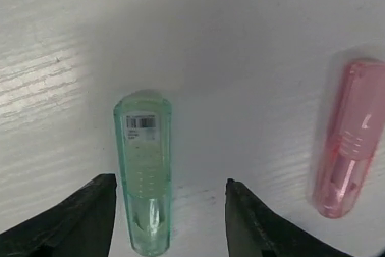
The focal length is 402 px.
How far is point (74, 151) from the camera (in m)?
0.197
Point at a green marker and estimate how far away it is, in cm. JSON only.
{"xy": [143, 173], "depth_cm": 19.1}
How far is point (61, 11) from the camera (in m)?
0.178
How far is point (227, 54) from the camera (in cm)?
19.2
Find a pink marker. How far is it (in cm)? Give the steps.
Pixel: (355, 138)
Opposite edges: (322, 214), (377, 60)
Size in pixels = sqrt((377 - 322)**2 + (214 - 60)**2) = 164 px
Physical size ~ 8.5 cm
Depth = focal length * physical size / size in pixels = 402 * 8.5 / 164 = 20.8 cm
